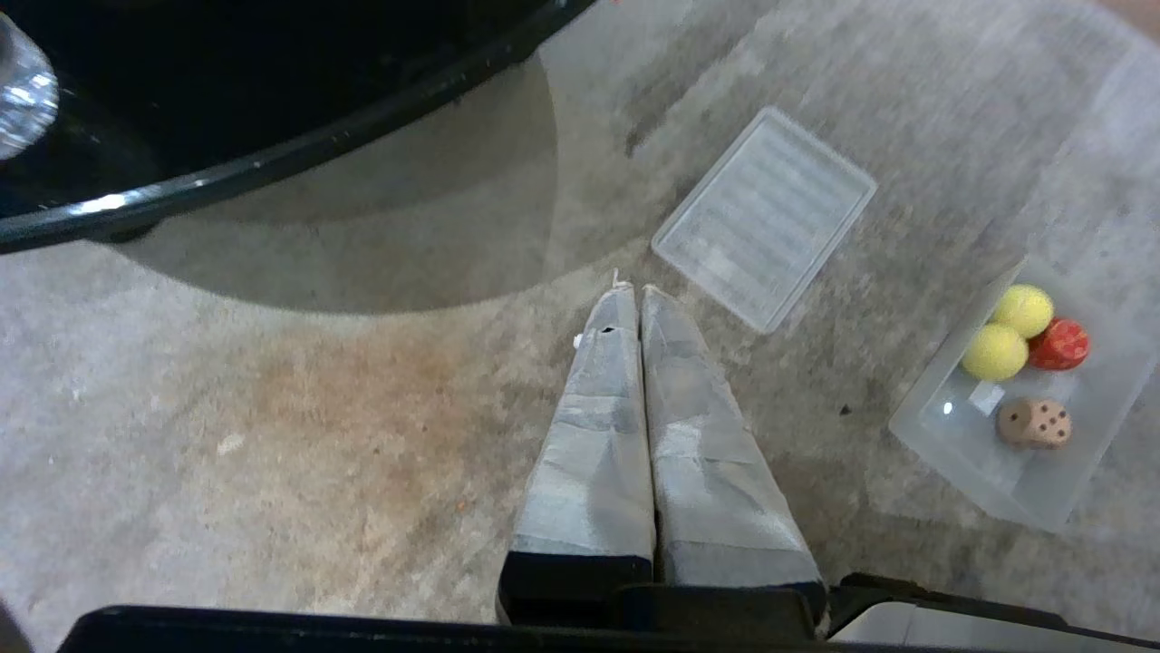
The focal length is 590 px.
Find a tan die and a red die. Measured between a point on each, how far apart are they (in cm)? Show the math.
Tan die: pixel (1035, 423), depth ≈ 65.0 cm
Red die: pixel (1058, 345), depth ≈ 67.4 cm
Offset across the image ≈ 9.9 cm
Depth offset = 67.4 − 65.0 = 2.4 cm
Straight-line distance = √(offset across the image² + depth offset²) = √(9.9² + 2.4²) = 10.2 cm
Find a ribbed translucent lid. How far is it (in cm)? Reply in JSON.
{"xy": [763, 216], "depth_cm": 74.6}
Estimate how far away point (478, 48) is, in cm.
26.5
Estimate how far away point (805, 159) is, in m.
0.77
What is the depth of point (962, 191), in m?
0.78
